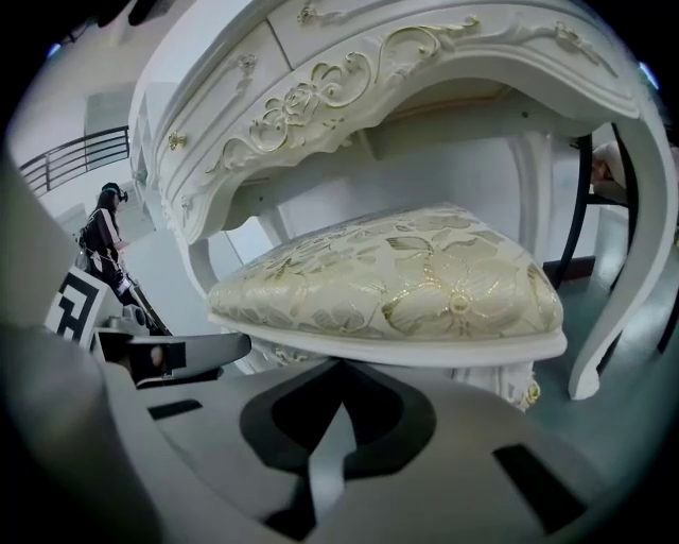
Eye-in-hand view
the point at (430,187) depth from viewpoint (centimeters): 42.3
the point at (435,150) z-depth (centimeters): 34.8
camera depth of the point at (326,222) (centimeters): 62.4
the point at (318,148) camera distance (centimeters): 14.0
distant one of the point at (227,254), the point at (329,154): point at (227,254)
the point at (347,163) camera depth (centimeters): 45.0
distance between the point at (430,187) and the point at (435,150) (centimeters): 11.2
